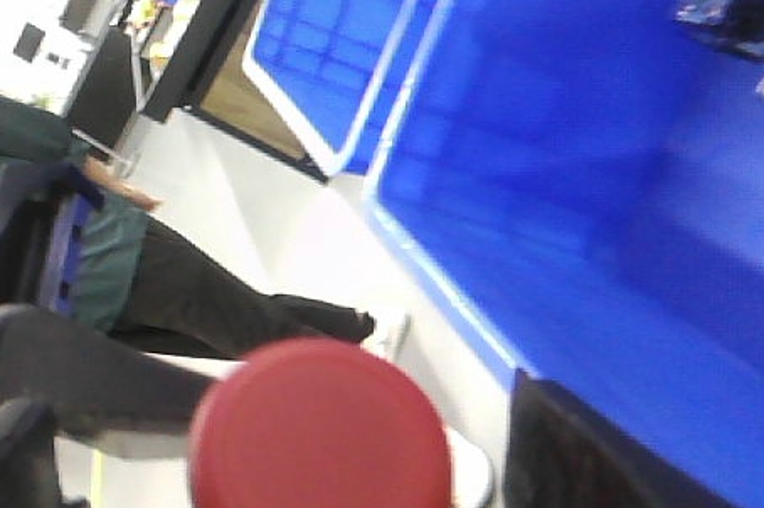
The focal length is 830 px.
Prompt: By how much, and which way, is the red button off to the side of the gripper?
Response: It's 0.2 in to the right.

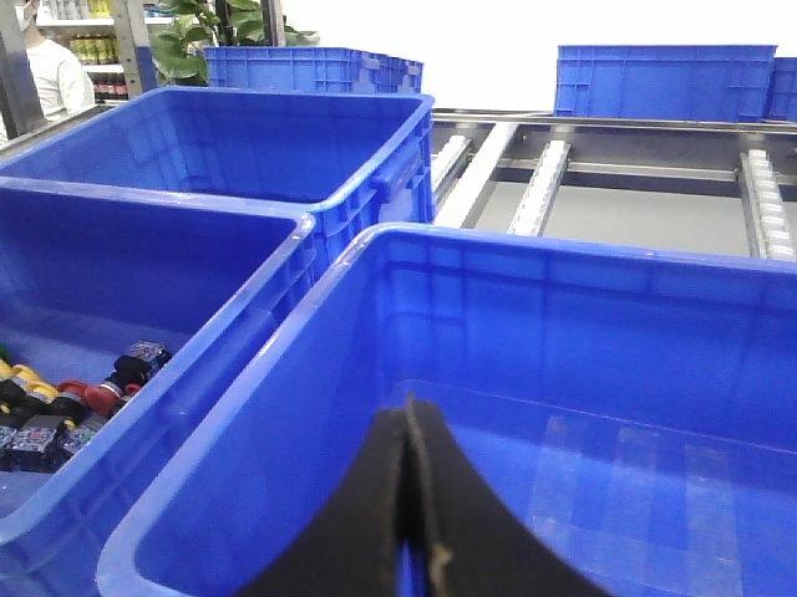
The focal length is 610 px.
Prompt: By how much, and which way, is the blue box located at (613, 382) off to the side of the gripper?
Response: It's 6.6 in to the right.

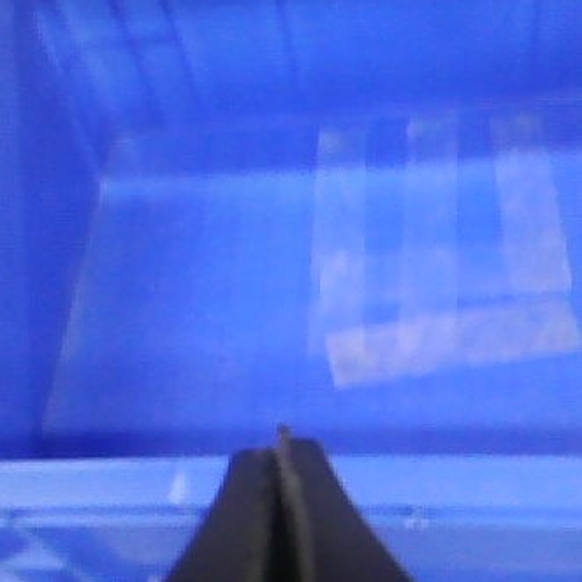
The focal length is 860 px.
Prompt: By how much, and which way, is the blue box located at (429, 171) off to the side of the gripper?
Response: It's 3.7 in to the right.

